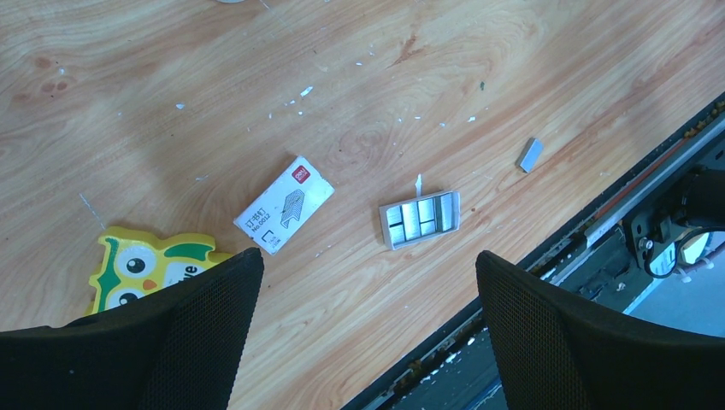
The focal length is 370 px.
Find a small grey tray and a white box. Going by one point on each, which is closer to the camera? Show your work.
Small grey tray: pixel (421, 218), depth ≈ 26.6 cm
White box: pixel (283, 208), depth ≈ 21.4 cm
Compare the depths: 21.4 < 26.6
Closer: white box
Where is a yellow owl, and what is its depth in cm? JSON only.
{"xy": [147, 264], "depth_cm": 18.9}
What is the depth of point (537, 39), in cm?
28.5
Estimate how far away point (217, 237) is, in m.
0.22
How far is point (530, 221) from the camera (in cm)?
32.3
